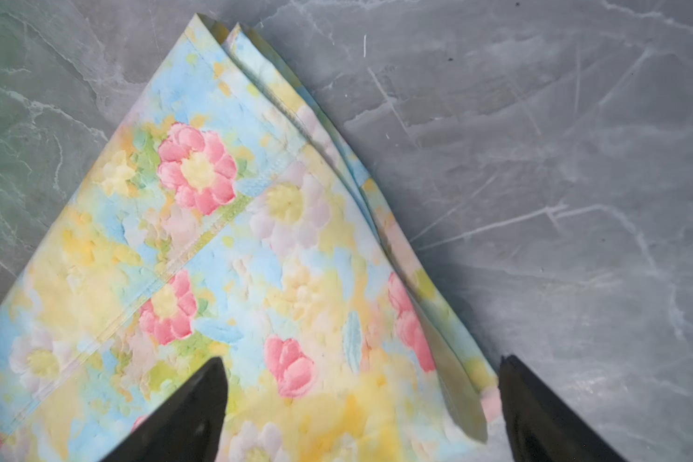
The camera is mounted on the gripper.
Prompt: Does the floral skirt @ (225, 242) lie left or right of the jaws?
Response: left

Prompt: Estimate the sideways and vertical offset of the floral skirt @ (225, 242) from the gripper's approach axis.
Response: left 0.080 m; down 0.023 m

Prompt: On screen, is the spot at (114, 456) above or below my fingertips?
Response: below

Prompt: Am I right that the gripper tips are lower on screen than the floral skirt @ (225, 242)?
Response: yes

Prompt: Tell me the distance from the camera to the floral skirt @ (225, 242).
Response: about 0.190 m

